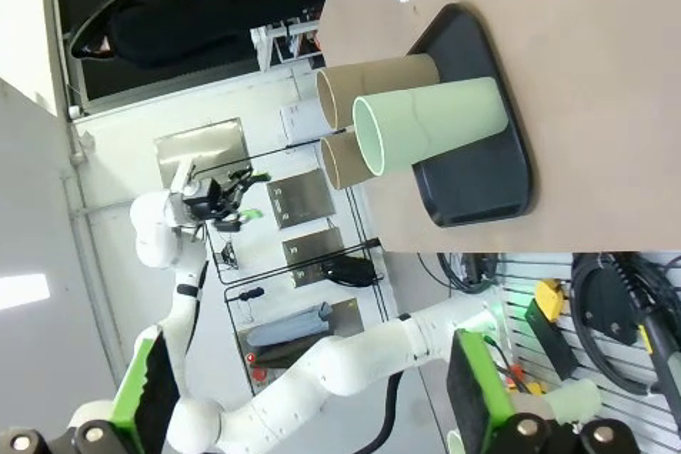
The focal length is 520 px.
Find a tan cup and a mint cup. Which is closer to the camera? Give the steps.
Tan cup: pixel (340, 86), depth ≈ 65.1 cm
Mint cup: pixel (406, 126), depth ≈ 50.9 cm
Comparison: 50.9 < 65.1
Closer: mint cup
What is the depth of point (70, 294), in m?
3.415
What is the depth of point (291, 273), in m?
4.171
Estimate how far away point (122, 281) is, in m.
4.123
